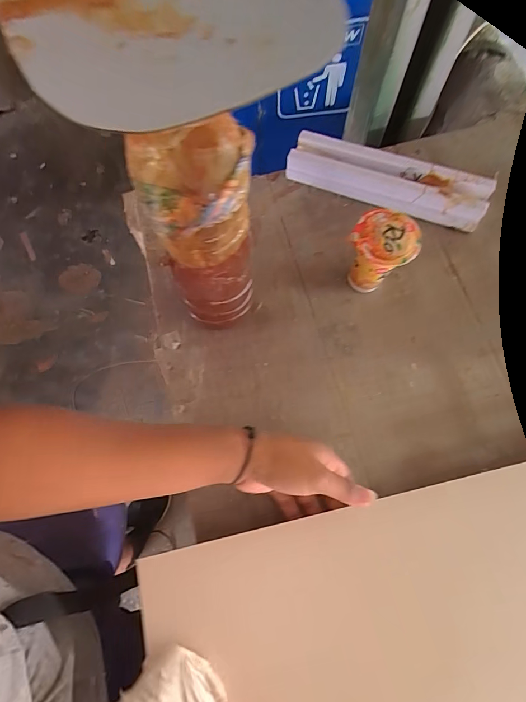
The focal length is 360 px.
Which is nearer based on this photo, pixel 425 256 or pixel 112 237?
pixel 425 256

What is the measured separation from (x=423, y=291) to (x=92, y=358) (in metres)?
1.205

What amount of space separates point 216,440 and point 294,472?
73mm

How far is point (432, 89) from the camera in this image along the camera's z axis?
1.775 feet

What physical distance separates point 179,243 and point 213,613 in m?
0.343

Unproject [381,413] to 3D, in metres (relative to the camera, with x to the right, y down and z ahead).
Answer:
(0.140, 0.075, 0.431)

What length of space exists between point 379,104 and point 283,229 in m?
0.240

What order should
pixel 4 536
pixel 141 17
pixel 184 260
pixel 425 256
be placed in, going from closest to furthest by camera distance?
pixel 141 17 < pixel 184 260 < pixel 4 536 < pixel 425 256

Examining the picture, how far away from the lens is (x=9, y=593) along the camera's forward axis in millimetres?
330

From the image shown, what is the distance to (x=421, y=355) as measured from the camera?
1.505 ft

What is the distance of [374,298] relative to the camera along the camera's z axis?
18.93 inches

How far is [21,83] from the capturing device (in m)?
1.617

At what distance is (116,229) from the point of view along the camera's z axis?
1.473m

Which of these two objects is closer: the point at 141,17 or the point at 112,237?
the point at 141,17

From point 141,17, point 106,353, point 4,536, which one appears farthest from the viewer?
point 106,353

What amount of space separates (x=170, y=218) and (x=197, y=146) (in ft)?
0.175

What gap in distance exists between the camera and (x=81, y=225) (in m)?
1.533

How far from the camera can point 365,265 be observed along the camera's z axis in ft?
1.374

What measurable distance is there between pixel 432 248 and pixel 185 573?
487 mm

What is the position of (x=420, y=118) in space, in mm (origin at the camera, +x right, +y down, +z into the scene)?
(252, -372, 582)

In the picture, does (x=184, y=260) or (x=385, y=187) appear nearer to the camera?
(x=184, y=260)

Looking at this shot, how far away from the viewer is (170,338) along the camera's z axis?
0.459 metres

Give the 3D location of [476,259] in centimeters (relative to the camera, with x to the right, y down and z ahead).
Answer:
(29.2, -12.5, 49.8)
